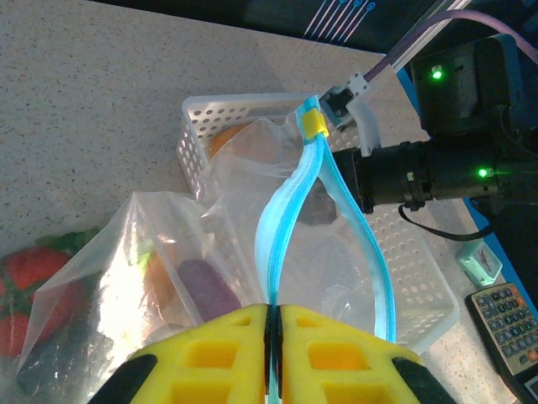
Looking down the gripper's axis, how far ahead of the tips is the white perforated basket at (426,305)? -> Approx. 0.255 metres.
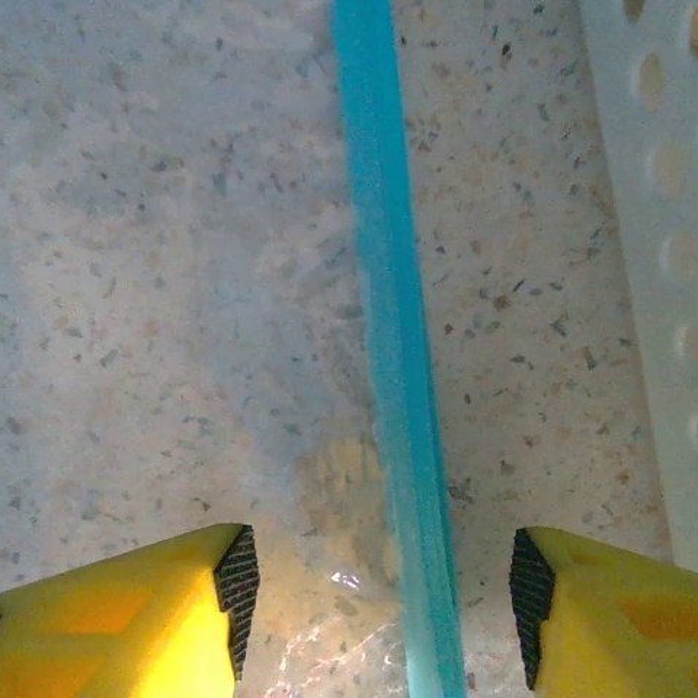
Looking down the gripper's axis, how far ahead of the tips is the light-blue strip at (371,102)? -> Approx. 0.052 metres.
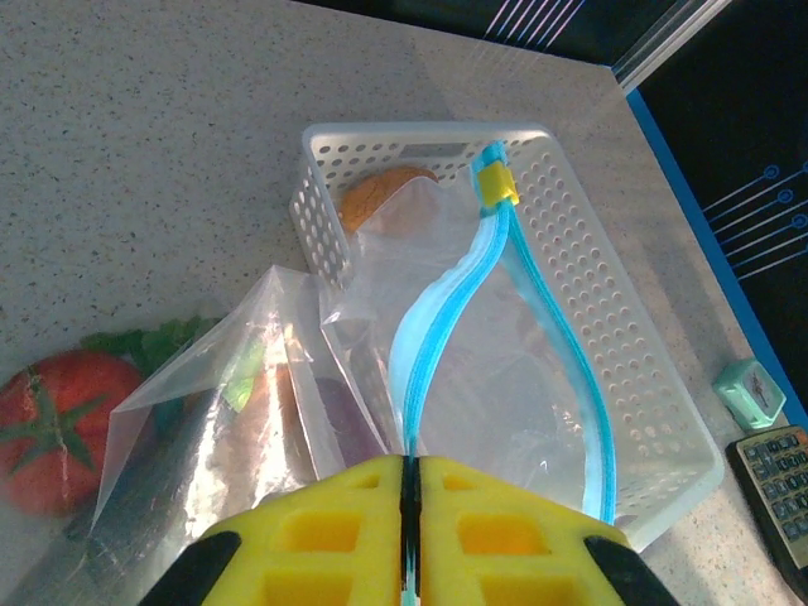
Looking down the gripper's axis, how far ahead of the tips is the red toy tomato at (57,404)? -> Approx. 0.139 metres.
